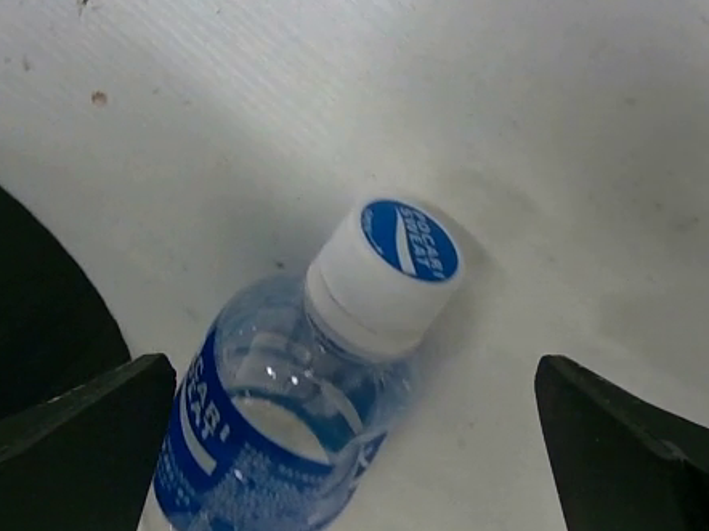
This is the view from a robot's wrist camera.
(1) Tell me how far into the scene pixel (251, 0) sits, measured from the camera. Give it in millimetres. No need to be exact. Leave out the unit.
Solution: 150
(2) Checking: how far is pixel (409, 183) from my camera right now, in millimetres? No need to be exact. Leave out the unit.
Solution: 161
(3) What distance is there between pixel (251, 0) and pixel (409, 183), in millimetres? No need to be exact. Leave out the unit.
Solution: 57
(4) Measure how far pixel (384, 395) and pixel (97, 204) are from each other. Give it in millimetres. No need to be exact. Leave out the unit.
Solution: 116
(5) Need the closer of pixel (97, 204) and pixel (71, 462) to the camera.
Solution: pixel (71, 462)
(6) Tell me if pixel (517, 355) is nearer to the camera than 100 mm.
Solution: No
